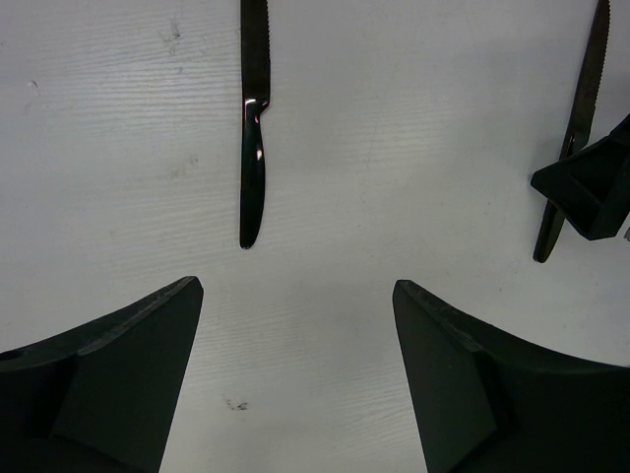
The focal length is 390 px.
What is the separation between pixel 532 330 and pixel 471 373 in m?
0.305

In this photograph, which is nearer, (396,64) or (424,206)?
(396,64)

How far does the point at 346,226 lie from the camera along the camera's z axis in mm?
291

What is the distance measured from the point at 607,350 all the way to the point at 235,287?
343mm

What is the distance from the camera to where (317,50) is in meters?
0.267

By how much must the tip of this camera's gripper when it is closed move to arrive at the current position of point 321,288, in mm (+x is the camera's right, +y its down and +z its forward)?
(13, 18, 146)

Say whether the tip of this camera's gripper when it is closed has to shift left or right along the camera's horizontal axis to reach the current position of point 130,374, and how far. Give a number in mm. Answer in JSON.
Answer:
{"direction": "left", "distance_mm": 39}

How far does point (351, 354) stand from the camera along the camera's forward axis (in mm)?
310

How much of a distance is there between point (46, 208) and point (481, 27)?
335mm

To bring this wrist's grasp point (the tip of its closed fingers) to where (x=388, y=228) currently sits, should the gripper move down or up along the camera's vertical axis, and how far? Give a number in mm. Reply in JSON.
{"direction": "up", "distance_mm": 28}

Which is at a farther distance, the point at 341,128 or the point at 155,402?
the point at 341,128

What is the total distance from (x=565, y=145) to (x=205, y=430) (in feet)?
1.204

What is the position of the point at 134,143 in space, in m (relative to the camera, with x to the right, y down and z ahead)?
(-0.119, -0.067, 0.257)

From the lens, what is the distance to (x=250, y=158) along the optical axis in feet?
0.881

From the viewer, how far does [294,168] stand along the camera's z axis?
0.910 feet

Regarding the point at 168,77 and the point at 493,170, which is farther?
the point at 493,170

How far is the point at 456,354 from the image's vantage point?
0.087 metres

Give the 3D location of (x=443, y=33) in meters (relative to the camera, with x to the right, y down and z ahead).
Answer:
(0.097, -0.154, 0.279)

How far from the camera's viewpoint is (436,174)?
0.296m

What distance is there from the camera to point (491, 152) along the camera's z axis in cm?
30.0

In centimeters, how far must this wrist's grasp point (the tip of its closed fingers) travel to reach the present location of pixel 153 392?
6.3

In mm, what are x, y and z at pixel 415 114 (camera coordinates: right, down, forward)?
(78, -96, 286)

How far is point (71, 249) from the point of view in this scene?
26.2 centimetres

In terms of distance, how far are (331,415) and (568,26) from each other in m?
0.359

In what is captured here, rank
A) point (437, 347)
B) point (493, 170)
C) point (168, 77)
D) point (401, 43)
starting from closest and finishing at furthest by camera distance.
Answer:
point (437, 347) < point (168, 77) < point (401, 43) < point (493, 170)

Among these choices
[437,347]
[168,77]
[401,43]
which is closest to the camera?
[437,347]

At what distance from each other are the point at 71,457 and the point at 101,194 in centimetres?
22.1
